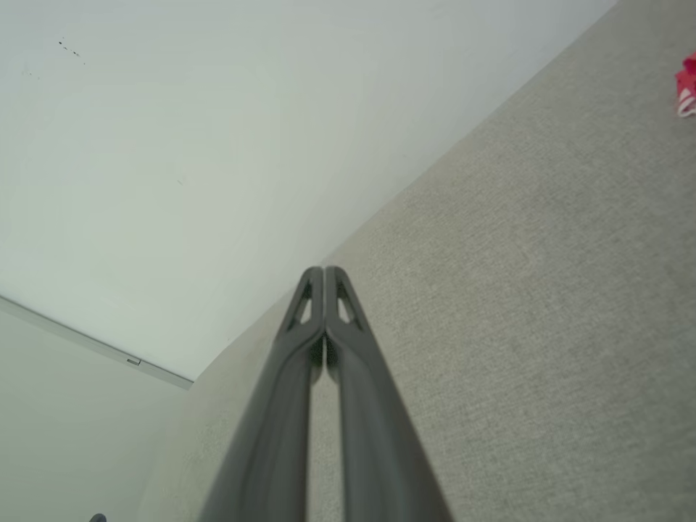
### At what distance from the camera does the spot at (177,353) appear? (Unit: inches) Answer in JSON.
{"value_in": 39.3}

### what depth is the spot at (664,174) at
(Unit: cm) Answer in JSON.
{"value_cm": 20.9}

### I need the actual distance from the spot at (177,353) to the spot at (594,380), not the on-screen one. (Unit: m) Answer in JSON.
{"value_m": 1.045}

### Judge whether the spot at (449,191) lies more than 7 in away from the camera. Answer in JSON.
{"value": true}

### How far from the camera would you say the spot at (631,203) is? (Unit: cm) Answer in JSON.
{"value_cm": 21.4}

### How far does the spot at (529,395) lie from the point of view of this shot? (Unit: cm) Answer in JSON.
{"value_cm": 19.9}

